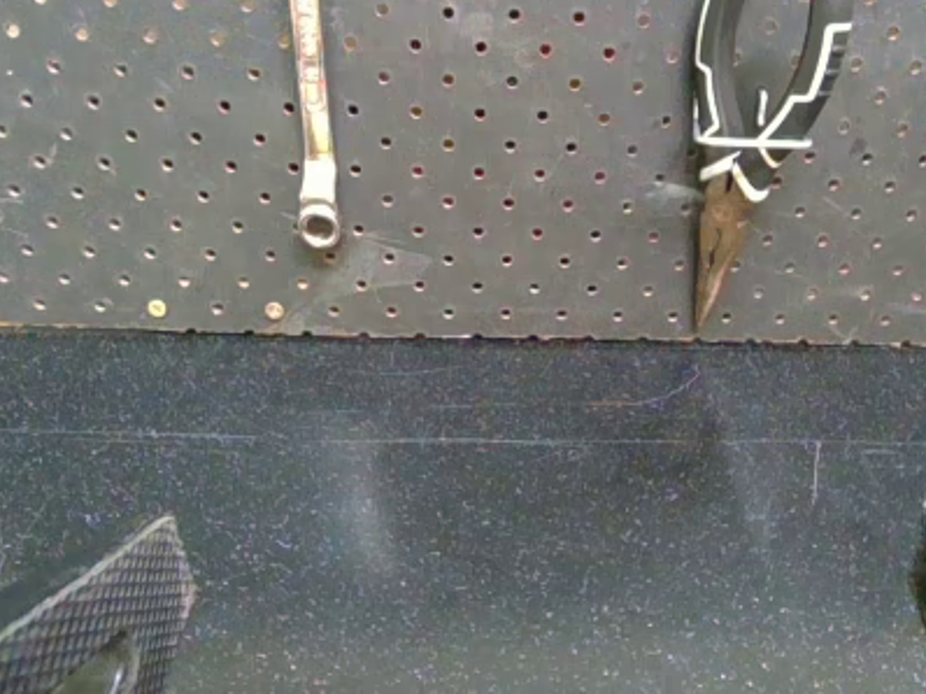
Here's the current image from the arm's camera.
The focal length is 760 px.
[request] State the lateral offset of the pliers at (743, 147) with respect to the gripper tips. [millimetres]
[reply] 65 to the right
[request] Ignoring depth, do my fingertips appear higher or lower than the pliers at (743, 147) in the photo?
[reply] lower
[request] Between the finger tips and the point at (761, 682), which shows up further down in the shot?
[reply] the point at (761, 682)
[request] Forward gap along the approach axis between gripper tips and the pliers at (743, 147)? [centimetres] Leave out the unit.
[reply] 21
